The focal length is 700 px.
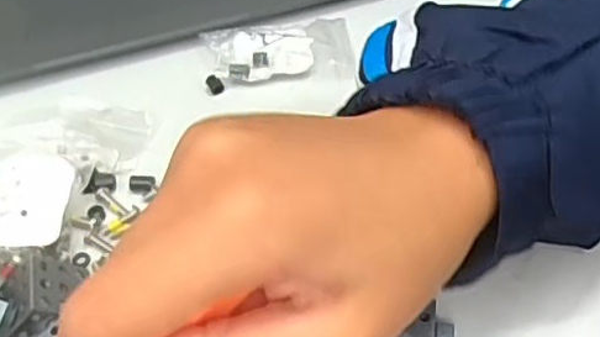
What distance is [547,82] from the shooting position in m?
0.21

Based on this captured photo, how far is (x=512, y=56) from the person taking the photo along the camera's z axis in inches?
8.69

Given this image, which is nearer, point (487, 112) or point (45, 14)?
point (487, 112)

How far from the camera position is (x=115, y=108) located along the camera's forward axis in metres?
0.34

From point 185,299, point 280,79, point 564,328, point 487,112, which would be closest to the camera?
point 185,299

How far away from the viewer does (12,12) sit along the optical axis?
384 millimetres

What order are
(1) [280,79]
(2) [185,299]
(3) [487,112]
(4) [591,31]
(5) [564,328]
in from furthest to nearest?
(1) [280,79]
(5) [564,328]
(4) [591,31]
(3) [487,112]
(2) [185,299]

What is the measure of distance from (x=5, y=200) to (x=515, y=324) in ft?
0.67

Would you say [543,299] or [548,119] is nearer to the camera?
[548,119]

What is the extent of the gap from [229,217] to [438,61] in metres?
0.11

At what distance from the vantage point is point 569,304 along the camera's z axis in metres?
0.27

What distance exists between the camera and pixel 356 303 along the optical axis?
0.560 feet

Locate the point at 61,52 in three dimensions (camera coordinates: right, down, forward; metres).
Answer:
(-0.123, -0.060, 0.362)

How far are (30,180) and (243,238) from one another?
0.17 meters

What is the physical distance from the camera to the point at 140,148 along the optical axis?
1.081 feet

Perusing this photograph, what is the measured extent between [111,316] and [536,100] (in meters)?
0.14

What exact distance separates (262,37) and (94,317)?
227 mm

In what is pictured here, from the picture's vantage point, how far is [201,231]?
0.15 m

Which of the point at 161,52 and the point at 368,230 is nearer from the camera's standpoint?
the point at 368,230

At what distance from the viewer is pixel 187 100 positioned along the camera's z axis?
34.6 cm

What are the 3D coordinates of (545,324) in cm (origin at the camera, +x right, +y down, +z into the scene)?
(9.2, 5.8, 26.5)

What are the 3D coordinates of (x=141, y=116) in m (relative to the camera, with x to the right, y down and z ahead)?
(-0.076, -0.025, 0.336)

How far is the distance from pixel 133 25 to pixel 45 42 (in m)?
0.05
